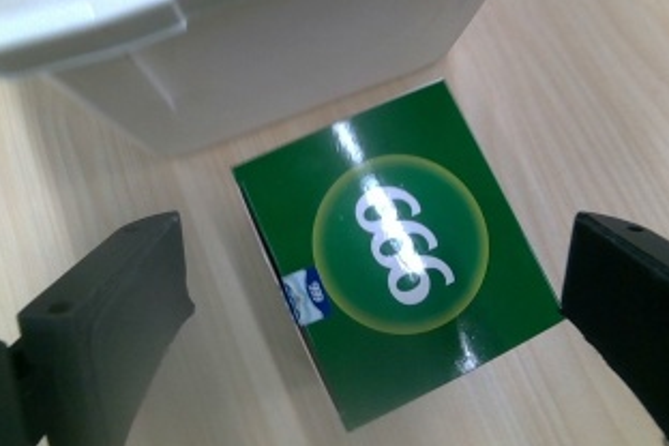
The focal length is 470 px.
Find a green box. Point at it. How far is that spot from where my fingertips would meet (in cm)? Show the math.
Where the fingertips would meet: pixel (370, 232), depth ≈ 11.2 cm
Green box: pixel (419, 292), depth ≈ 13.6 cm
Forward = object depth - fingertip depth = 13.6 - 11.2 = 2.4 cm
Right of the fingertips ≈ 1.6 cm
Down from the fingertips ≈ 1.9 cm
Straight-line distance = sqrt(forward^2 + right^2 + down^2) = sqrt(2.4^2 + 1.6^2 + 1.9^2) = 3.5 cm
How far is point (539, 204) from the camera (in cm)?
21.7
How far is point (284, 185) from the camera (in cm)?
14.0
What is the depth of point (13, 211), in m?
0.211
